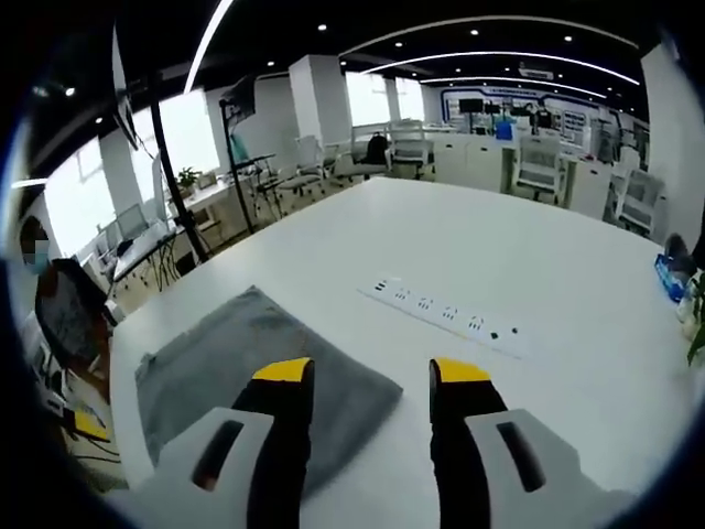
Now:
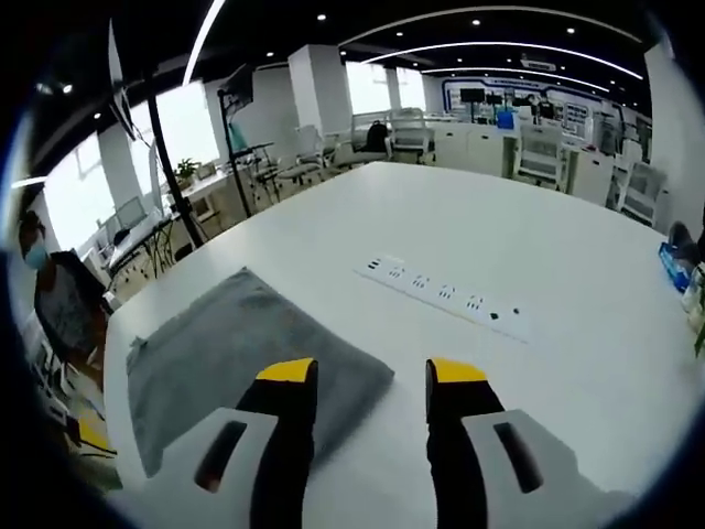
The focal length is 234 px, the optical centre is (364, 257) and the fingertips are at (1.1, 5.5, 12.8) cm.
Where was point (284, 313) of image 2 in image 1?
[296, 334]
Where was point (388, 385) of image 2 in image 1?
[397, 402]
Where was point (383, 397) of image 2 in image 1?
[393, 413]
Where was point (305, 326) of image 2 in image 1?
[316, 346]
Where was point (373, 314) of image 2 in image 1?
[381, 335]
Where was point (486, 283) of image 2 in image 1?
[486, 299]
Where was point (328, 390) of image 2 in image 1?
[340, 407]
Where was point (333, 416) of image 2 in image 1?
[345, 432]
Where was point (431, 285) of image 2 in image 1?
[435, 307]
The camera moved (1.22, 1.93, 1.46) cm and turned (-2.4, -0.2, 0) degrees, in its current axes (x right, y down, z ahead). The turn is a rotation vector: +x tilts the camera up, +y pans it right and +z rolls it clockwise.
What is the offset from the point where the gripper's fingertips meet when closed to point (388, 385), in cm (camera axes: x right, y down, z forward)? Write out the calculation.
In image 1: (397, 402)
Lens distortion: too large to triangulate
Depth ≈ 20.9 cm
Right of the camera ≈ 2.4 cm
Down from the camera ≈ 12.9 cm
From the fingertips = (right, down, depth) − fingertips = (2.4, 12.9, 20.9) − (1.1, 5.5, 12.8) = (1.3, 7.4, 8.1) cm
Would closing now pinch that exact spot? no
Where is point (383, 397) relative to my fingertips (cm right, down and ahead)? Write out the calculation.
In image 1: (393, 413)
Lens distortion: too large to triangulate
Depth ≈ 20.0 cm
Right of the camera ≈ 1.9 cm
Down from the camera ≈ 13.8 cm
From the fingertips = (right, down, depth) − fingertips = (1.9, 13.8, 20.0) − (1.1, 5.5, 12.8) = (0.8, 8.3, 7.2) cm
Would closing now pinch that exact spot? no
